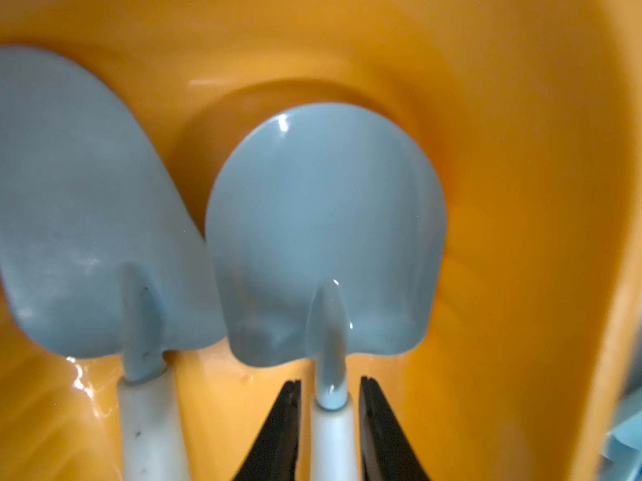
What depth does the camera see the spot at pixel [373, 127] at in mm?
=> 73 mm
What's the straight distance from the spot at pixel [331, 458] over to the spot at pixel [164, 126] in mm?
=> 105 mm
What is the true 3D distance from the spot at pixel [373, 127] to the spot at pixel [156, 469] in mm?
=> 126 mm
